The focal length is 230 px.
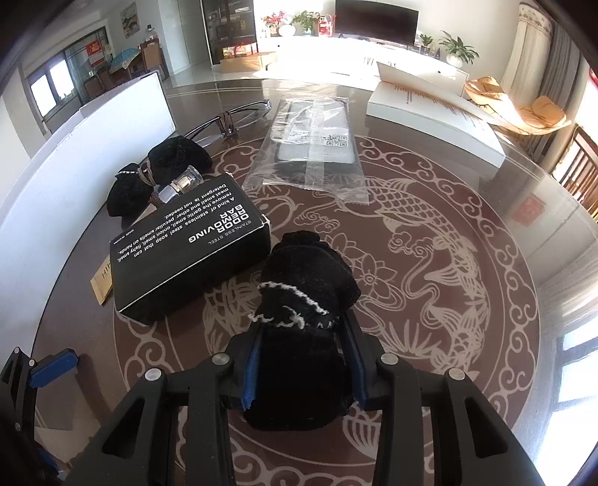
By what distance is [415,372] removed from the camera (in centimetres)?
6.8

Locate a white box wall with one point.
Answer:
(93, 150)

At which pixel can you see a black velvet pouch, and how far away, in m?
(303,299), 0.095 m

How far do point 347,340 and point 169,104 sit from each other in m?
0.53

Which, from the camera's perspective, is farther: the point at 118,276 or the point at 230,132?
the point at 230,132

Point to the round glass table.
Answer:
[467, 299]

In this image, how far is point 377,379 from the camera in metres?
0.07

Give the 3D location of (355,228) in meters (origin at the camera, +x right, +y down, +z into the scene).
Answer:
(0.039, -0.020, 0.165)

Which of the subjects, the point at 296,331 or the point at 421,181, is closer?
the point at 296,331

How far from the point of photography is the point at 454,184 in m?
0.19

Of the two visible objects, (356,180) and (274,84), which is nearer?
(356,180)

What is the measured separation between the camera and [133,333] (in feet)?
0.41

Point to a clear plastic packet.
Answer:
[314,146]

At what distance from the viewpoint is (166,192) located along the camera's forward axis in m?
0.16

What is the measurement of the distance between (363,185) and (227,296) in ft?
0.46

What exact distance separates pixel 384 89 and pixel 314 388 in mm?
382

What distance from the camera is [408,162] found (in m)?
0.21

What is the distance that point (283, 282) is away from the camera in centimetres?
9.6

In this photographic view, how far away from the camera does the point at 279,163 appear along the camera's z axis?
0.644 ft

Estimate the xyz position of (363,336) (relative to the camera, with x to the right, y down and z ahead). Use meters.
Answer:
(0.026, 0.034, 0.092)

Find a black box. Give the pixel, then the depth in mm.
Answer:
(191, 243), 118 mm

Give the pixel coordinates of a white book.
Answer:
(437,116)

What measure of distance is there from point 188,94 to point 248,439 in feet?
1.88
